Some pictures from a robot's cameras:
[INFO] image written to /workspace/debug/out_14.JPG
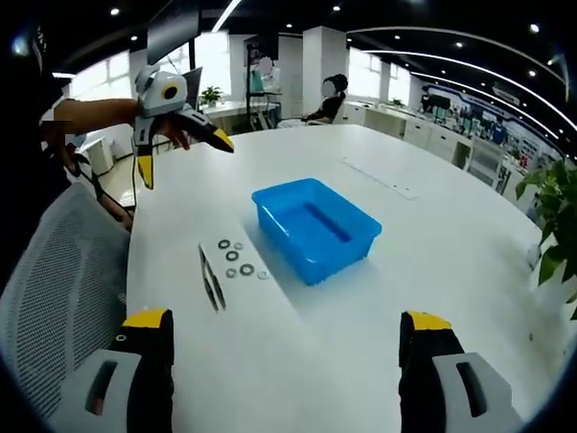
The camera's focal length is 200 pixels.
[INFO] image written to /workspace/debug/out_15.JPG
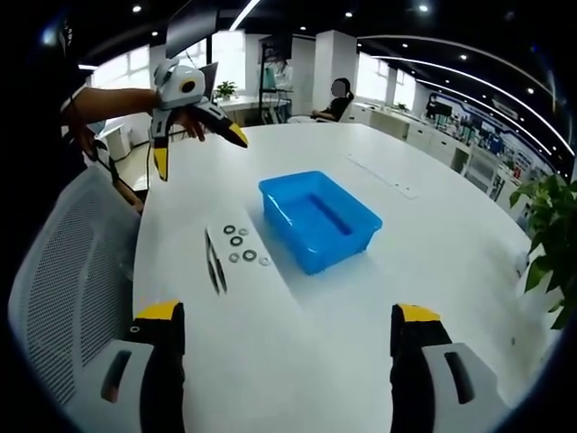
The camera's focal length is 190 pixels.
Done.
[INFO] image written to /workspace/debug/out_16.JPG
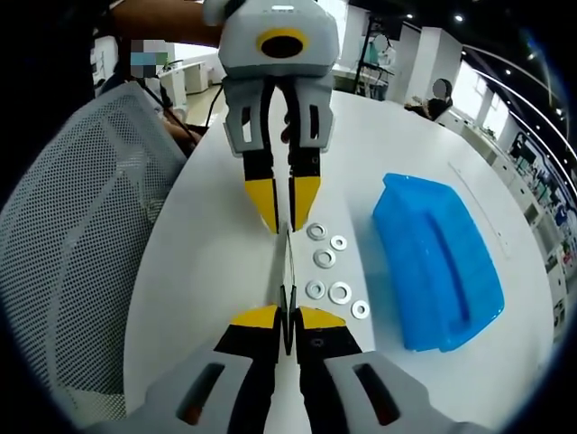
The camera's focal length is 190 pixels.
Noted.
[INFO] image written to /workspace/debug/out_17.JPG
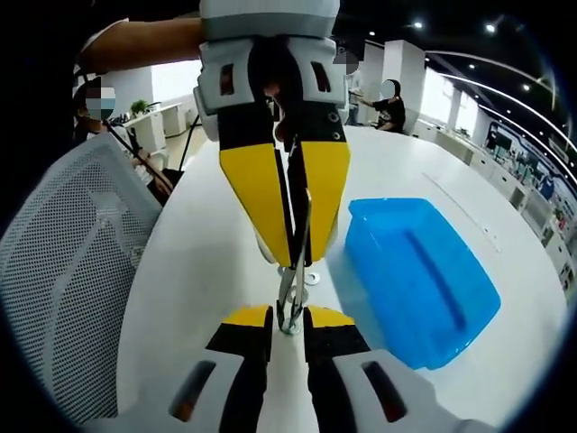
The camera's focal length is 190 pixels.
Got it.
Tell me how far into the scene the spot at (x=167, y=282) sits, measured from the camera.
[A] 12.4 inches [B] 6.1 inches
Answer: [B] 6.1 inches
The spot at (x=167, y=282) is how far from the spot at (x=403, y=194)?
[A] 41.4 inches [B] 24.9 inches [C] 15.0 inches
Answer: [C] 15.0 inches
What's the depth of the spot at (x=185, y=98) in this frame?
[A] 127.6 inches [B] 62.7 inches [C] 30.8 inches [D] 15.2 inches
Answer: [A] 127.6 inches
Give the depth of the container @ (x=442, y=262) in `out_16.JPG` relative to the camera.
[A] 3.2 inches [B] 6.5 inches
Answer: [B] 6.5 inches
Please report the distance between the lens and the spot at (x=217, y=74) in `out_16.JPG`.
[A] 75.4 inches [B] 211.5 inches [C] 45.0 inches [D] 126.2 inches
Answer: [D] 126.2 inches
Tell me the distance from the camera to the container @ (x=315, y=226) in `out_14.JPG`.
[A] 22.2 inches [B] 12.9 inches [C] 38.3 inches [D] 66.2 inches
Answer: [B] 12.9 inches
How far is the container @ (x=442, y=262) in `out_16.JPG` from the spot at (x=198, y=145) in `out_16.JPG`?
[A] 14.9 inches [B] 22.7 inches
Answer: [A] 14.9 inches
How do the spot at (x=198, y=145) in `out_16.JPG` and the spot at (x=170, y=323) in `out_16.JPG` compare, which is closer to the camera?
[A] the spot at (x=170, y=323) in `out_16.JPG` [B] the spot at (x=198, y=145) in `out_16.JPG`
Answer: [A] the spot at (x=170, y=323) in `out_16.JPG`
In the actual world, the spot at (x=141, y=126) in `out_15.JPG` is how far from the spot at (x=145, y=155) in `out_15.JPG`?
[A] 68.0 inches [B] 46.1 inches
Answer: [B] 46.1 inches
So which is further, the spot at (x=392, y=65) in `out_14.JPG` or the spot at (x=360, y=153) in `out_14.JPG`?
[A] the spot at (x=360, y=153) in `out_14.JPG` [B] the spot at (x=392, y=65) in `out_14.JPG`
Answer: [B] the spot at (x=392, y=65) in `out_14.JPG`
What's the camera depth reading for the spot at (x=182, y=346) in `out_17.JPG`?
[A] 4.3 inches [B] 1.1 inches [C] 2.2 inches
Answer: [A] 4.3 inches
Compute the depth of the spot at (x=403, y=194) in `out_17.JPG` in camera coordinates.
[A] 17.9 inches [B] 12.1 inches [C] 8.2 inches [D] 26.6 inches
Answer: [B] 12.1 inches
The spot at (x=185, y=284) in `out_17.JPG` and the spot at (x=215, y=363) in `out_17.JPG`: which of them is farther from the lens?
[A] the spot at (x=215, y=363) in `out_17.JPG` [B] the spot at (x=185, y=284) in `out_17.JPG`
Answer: [B] the spot at (x=185, y=284) in `out_17.JPG`
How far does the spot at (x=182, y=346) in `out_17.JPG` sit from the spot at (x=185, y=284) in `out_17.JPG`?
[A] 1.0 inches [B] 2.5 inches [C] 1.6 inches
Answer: [B] 2.5 inches
